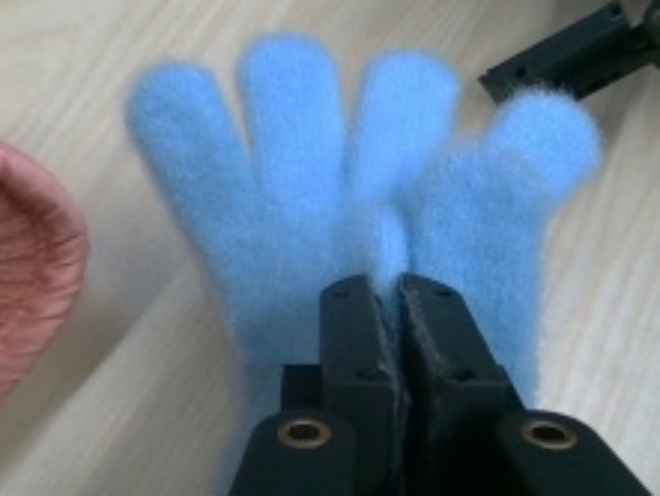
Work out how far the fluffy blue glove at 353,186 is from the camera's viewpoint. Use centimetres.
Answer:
14.9cm
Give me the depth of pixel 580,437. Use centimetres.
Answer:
7.2cm
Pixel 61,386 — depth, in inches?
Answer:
5.7in
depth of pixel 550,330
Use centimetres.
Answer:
17.3cm
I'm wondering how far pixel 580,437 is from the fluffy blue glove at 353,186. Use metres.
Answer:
0.088m
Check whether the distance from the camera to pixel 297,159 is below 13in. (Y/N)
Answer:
Y
